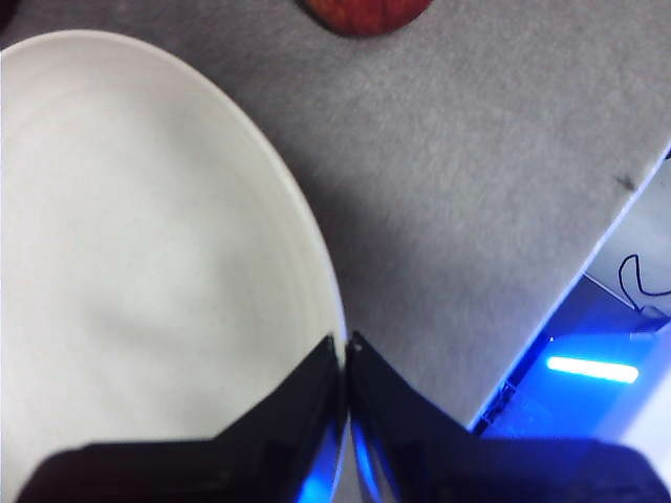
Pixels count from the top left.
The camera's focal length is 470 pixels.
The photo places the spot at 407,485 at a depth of 6.6 cm.
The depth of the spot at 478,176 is 21.9 cm.
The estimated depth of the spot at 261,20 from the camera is 23.7 cm.
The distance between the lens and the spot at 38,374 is 19.9 cm.
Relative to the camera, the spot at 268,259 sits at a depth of 15.6 cm.
